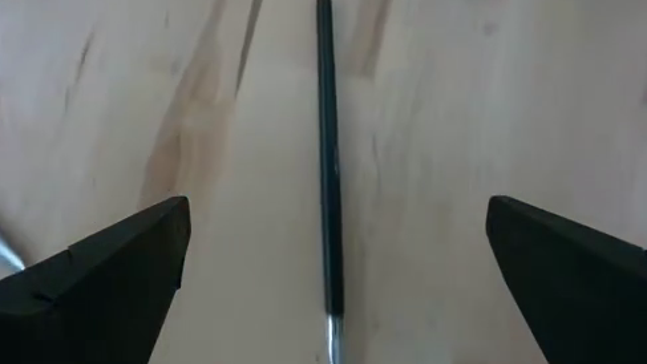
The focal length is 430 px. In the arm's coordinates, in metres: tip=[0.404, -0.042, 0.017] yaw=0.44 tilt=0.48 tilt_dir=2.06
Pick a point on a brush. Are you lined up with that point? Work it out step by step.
Brush: at (328, 165)
Going straight down, the gripper lands at: (335, 207)
Error right in the image ≈ -0.002 m
Error up in the image ≈ 0.014 m
Image right, in the arm's axes = (cos(yaw), sin(yaw)) = (cos(0.44), sin(0.44)) = (0.905, 0.426)
Image up, in the arm's axes = (-sin(yaw), cos(yaw)) = (-0.426, 0.905)
Move = error right * image right + error up * image up = -0.002 * (0.905, 0.426) + 0.014 * (-0.426, 0.905) = (-0.008, 0.012) m
Target = tip + move = (0.404, -0.042) + (-0.008, 0.012) = (0.396, -0.030) m
Distance to move = sqrt((-0.008)^2 + 0.012^2) = 0.014 m
Lined up (within 0.02 m)? 0.014 < 0.02, so yes
